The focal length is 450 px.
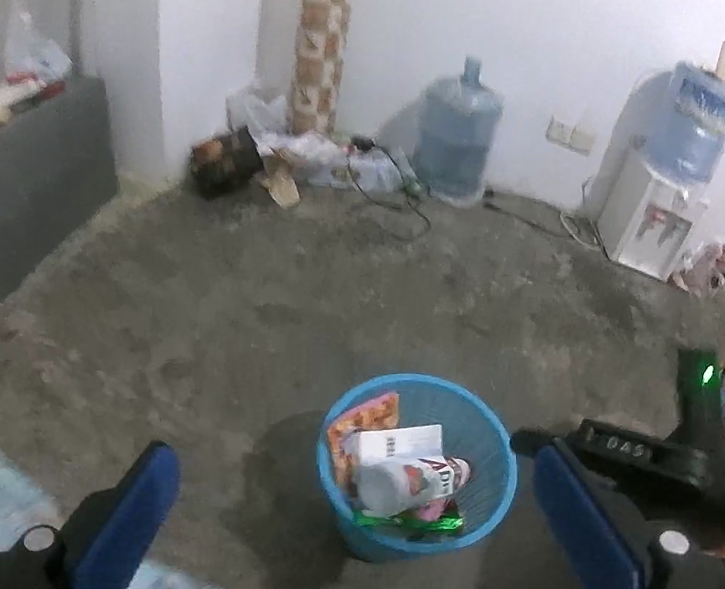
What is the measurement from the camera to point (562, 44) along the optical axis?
1134 millimetres

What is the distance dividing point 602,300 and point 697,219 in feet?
1.549

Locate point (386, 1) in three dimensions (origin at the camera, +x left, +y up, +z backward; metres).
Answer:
(-0.081, 0.920, -1.180)

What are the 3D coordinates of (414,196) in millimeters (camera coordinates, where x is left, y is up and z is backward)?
(-160, 302, -1344)

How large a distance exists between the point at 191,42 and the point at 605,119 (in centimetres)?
130.3

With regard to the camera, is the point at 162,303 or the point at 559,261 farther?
the point at 559,261

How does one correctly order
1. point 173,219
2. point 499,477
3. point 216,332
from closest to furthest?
1. point 499,477
2. point 216,332
3. point 173,219

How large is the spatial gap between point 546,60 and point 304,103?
78.0 centimetres

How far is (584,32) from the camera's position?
108.9 cm

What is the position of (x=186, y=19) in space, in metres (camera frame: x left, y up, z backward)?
(0.478, 0.780, -1.008)

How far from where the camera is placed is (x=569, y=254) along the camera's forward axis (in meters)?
1.272

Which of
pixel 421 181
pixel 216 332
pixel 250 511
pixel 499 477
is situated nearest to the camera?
pixel 499 477

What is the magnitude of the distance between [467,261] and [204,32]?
1.013 meters

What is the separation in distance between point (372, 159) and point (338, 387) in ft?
2.552

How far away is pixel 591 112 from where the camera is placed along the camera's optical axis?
4.070 ft

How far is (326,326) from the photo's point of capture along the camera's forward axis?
888 mm

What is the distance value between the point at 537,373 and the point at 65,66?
4.643ft

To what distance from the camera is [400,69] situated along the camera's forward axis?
1308 millimetres

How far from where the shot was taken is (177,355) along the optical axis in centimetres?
77.6

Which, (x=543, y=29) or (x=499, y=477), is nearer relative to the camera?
(x=499, y=477)

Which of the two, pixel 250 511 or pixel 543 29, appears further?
pixel 543 29

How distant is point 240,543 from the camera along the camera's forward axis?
0.545 metres

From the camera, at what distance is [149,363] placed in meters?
0.751
